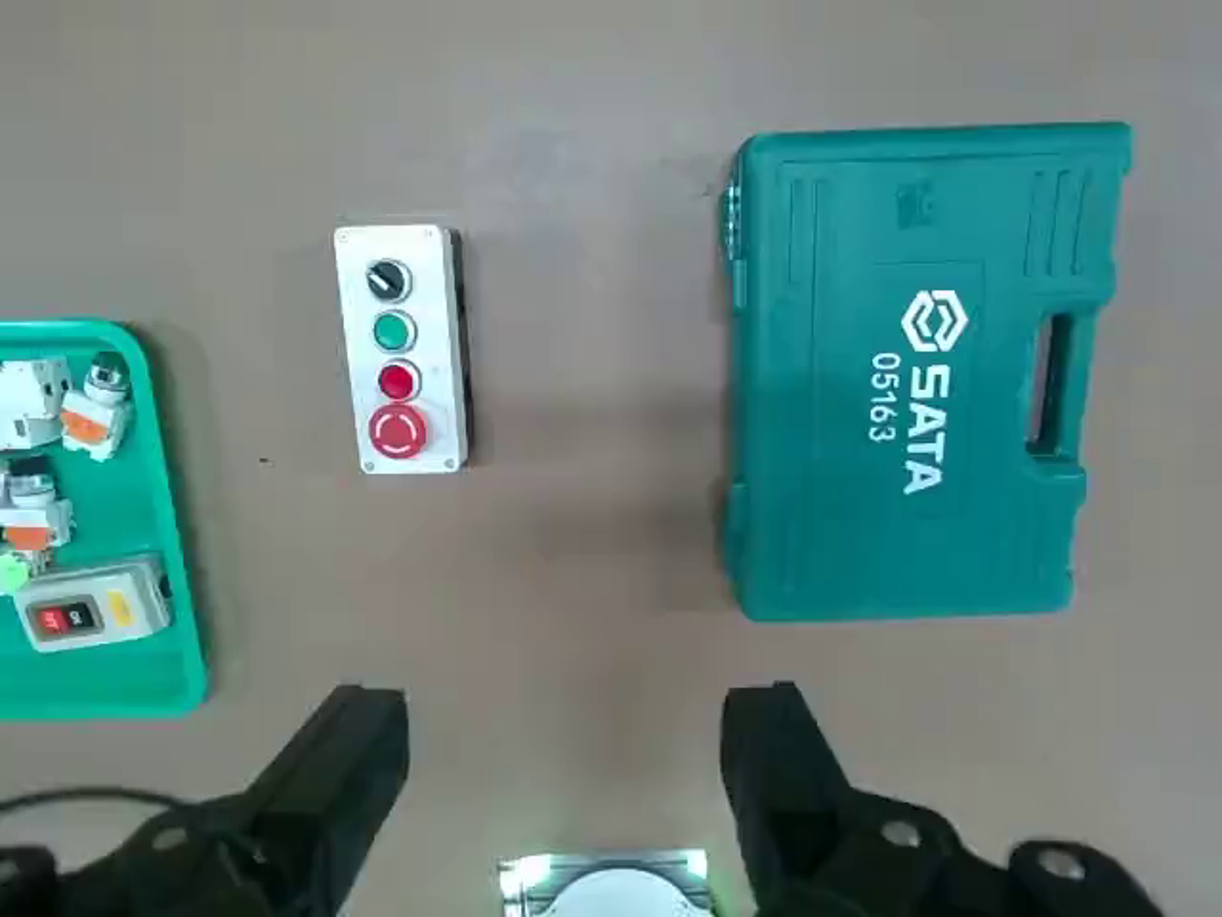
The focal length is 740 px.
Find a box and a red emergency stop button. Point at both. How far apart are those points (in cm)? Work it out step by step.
Box: at (398, 348), depth ≈ 49.4 cm
Red emergency stop button: at (398, 432), depth ≈ 50.5 cm
Difference in the image plane ≈ 5.6 cm
Depth difference = 50.5 - 49.4 = 1.1 cm
Distance = √(difference in the image plane² + depth difference²) = √(5.6² + 1.1²) = 5.7 cm
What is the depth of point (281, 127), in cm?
52.5
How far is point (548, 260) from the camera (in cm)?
55.1
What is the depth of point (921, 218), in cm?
47.8
